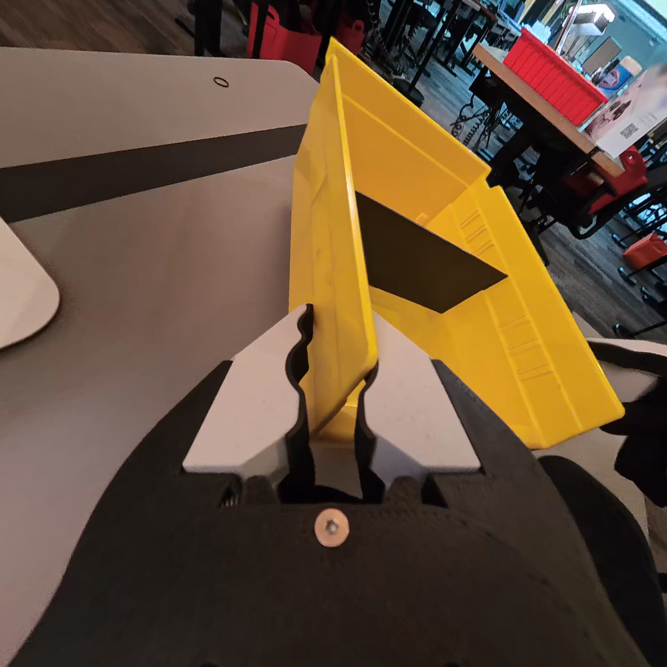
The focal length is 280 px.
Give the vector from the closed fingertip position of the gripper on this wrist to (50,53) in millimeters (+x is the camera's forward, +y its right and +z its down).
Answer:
(115, -269, -251)

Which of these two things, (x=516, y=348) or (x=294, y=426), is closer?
(x=294, y=426)

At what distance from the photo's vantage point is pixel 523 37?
1046mm

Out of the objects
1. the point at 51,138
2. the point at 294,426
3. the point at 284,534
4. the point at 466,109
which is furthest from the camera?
the point at 466,109

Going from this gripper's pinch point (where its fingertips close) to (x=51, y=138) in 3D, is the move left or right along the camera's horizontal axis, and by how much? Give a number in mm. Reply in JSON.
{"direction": "left", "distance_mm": 225}

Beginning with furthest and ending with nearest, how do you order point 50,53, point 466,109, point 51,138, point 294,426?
point 466,109 > point 50,53 > point 51,138 > point 294,426

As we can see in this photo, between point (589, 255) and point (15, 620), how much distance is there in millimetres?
4234

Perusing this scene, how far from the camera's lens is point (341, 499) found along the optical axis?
18.3 cm

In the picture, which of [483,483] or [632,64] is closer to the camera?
[483,483]

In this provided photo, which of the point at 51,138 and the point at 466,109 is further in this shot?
the point at 466,109

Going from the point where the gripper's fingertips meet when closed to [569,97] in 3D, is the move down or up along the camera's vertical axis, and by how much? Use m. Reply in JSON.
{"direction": "up", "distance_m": 0.881}

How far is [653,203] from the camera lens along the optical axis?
4792 mm

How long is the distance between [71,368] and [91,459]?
0.175 ft

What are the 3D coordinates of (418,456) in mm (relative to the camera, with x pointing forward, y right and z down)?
(64, 20, 28)

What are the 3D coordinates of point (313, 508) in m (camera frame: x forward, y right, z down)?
(0.052, -0.004, 0.033)

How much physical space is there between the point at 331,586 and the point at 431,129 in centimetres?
33.9

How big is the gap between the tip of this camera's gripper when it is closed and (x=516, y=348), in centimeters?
18.0

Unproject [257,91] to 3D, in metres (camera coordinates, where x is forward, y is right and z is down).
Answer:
(0.390, -0.105, -0.337)

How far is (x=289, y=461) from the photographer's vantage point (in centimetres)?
7.2

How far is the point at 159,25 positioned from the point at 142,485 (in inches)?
105.75

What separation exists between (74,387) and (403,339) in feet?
0.589

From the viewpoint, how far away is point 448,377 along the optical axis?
8.7cm

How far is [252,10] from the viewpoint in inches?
69.85

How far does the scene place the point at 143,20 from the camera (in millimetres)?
1637

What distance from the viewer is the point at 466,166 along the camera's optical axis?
0.978ft

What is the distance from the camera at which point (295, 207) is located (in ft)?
0.740

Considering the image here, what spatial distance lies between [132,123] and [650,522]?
2361 mm
